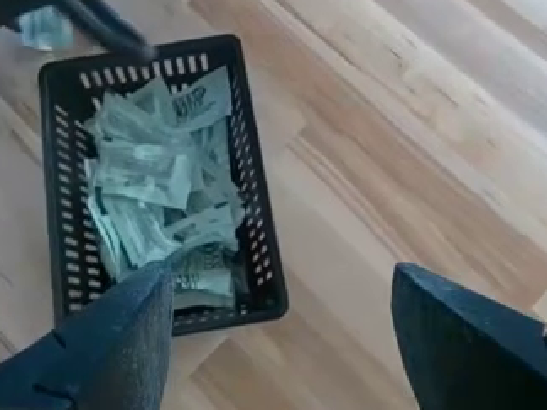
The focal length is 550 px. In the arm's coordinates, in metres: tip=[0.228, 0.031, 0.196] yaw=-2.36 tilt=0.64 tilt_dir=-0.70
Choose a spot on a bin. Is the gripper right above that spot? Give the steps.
Bin: pixel (277, 297)
Where the gripper would land: (283, 317)
Gap right in the picture ≈ -0.003 m
Gap up in the picture ≈ 0.010 m
Picture right, in the arm's axes = (cos(yaw), sin(yaw)) = (cos(-2.36), sin(-2.36)) = (-0.710, -0.704)
Picture up, in the arm's axes = (-sin(yaw), cos(yaw)) = (0.704, -0.710)
Move = gap right × picture right + gap up × picture up = -0.003 × (-0.710, -0.704) + 0.010 × (0.704, -0.710) = (0.009, -0.005) m
Target = tip + move = (0.228, 0.031) + (0.009, -0.005) = (0.237, 0.026) m
Length of the move = √(0.009² + (-0.005)²) = 0.010 m
Lined up (within 0.02 m)? 0.010 < 0.02, so yes
